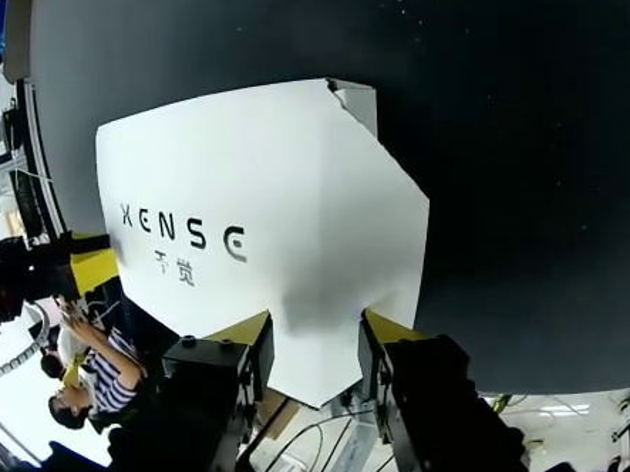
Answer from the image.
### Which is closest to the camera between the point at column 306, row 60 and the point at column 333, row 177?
the point at column 333, row 177

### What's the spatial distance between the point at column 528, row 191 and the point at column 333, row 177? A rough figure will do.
8 cm

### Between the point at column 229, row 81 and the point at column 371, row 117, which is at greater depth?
the point at column 229, row 81

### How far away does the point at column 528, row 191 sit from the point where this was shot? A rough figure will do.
10 cm

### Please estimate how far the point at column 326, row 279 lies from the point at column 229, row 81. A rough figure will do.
12 cm

